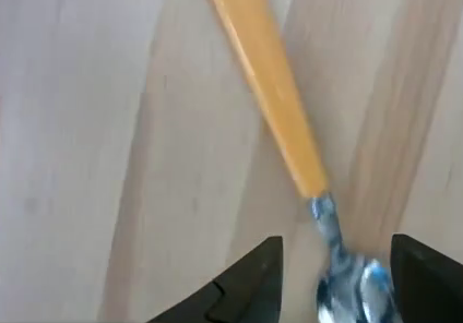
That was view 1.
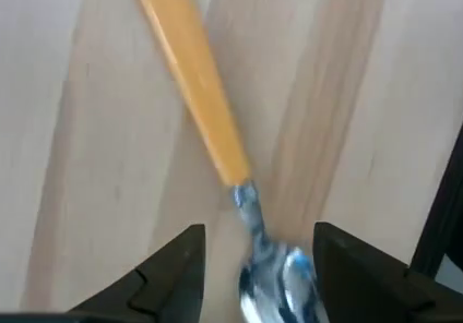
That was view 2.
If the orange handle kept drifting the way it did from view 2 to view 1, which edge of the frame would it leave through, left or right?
right
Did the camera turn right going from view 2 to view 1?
no
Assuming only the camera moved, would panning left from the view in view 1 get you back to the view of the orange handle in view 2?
no
